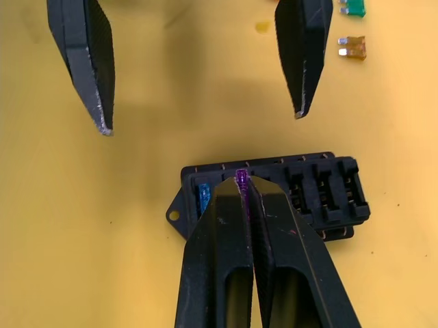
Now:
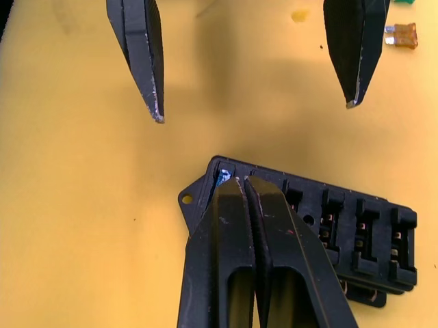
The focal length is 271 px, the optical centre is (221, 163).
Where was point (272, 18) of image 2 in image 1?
[237, 29]
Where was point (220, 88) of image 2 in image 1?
[189, 99]
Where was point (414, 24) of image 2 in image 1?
[363, 37]
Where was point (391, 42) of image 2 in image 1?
[344, 53]
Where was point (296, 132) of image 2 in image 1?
[258, 140]
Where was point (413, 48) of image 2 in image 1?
[362, 59]
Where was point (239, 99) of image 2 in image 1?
[207, 109]
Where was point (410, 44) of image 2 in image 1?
[359, 55]
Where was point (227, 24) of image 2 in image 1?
[195, 35]
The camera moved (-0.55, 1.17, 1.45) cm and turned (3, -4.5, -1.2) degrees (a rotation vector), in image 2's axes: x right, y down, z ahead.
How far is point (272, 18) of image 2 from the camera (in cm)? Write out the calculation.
Match in image 1: (237, 29)
Lens distortion: small
Corrected for the turn = (237, 29) rotated by (-3, 4.5, 1.2) degrees = (260, 46)
Shift in y = 46 - 18 = 28 px
Pixels from centre = 46 - 163 = -117 px
Depth = (focal length * move down - pixels from centre * move ahead) / shift = (271 * 1.17 - (-117) * 1.45) / 28 = (317.07 - (-169.65)) / 28 = 486.72 / 28 = 17.4 cm
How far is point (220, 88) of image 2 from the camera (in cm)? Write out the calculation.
Match in image 1: (189, 99)
Lens distortion: small
Corrected for the turn = (189, 99) rotated by (-3, 4.5, 1.2) degrees = (212, 114)
Shift in y = 114 - 88 = 26 px
Pixels from centre = 114 - 163 = -49 px
Depth = (focal length * move down - pixels from centre * move ahead) / shift = (271 * 1.17 - (-49) * 1.45) / 26 = (317.07 - (-71.05)) / 26 = 388.12 / 26 = 14.9 cm
